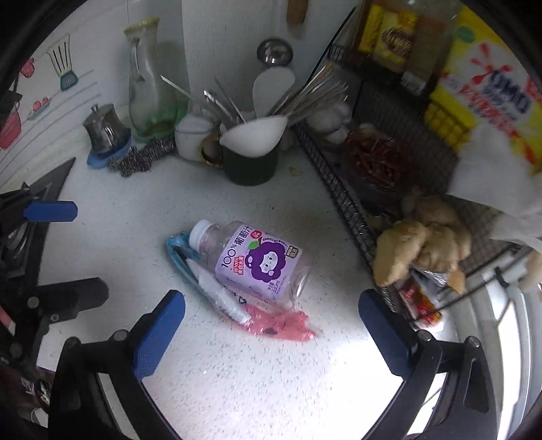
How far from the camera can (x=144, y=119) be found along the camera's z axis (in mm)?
336

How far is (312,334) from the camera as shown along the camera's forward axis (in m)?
0.193

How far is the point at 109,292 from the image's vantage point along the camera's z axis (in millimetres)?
198

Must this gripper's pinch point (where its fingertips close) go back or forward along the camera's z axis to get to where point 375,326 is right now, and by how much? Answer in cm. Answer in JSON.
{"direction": "back", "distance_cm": 4.6}

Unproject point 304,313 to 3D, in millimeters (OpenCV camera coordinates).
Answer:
(32, 87, 199)

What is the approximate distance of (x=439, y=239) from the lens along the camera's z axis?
16.8 cm

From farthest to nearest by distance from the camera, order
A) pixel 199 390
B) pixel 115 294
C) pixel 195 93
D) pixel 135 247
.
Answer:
pixel 195 93
pixel 135 247
pixel 115 294
pixel 199 390

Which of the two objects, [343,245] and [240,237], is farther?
[343,245]

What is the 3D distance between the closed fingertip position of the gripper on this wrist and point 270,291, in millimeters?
61

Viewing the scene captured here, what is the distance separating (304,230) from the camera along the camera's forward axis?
10.70 inches

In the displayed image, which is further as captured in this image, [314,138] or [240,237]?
[314,138]

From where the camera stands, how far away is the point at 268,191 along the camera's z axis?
303mm

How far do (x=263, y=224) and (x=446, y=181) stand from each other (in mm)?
267

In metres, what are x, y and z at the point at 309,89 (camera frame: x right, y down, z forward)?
(0.052, -0.199, 0.240)

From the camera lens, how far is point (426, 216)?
186mm

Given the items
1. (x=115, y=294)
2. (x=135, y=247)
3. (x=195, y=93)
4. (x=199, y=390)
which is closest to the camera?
(x=199, y=390)

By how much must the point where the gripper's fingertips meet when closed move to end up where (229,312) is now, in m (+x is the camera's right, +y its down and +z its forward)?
(-0.042, 0.040, 0.047)

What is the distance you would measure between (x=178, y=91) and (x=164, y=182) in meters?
0.206

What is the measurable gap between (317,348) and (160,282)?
0.648 feet

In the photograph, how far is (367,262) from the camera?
25.2cm

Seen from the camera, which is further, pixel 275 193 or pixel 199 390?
pixel 275 193

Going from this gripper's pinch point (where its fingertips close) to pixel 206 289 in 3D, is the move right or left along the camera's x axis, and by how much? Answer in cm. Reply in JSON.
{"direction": "left", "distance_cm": 6.5}

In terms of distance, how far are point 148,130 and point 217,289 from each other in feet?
1.265

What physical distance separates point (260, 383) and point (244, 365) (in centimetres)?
2.7

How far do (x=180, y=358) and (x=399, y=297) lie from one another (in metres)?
0.251

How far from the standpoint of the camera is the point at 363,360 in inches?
7.31

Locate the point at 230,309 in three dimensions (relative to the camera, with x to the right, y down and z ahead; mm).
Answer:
(-39, 73, 176)
